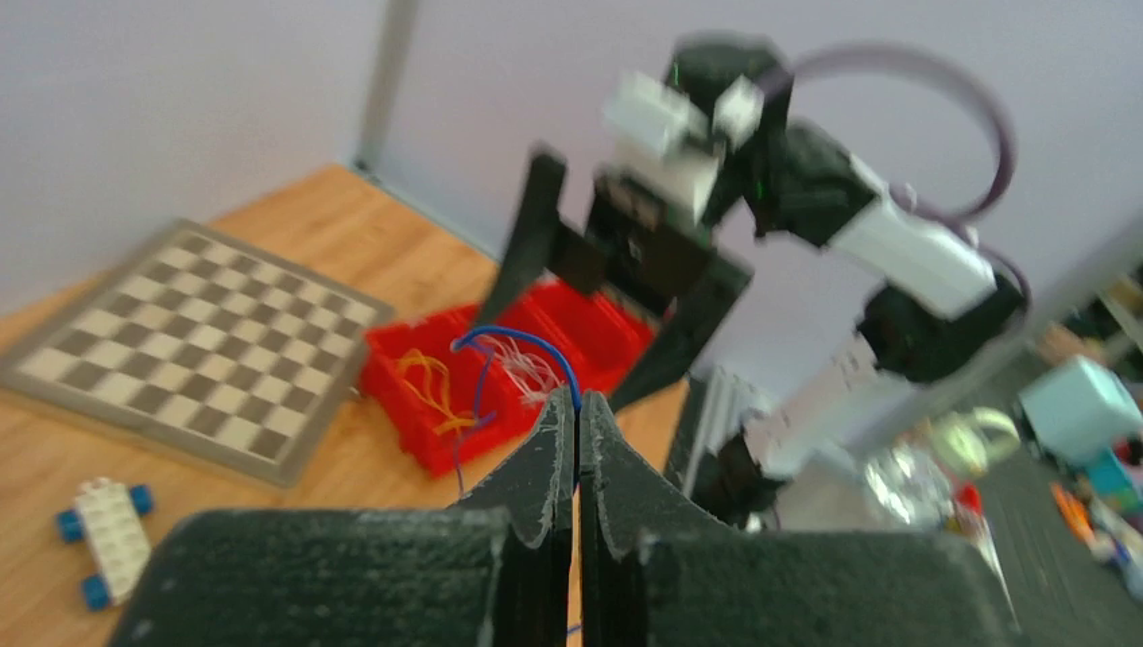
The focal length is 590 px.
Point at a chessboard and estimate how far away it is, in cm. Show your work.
Position in the image: (204, 353)
Edge pixels: (82, 298), (339, 401)
Span in pixels = sqrt((339 - 82)^2 + (401 - 298)^2) = 277 px
True span: about 28.3 cm
Depth = focal length * true span / span in pixels = 590 * 28.3 / 277 = 60.3 cm
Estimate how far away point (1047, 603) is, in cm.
229.9
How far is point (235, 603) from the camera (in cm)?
3.1
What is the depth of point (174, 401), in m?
0.574
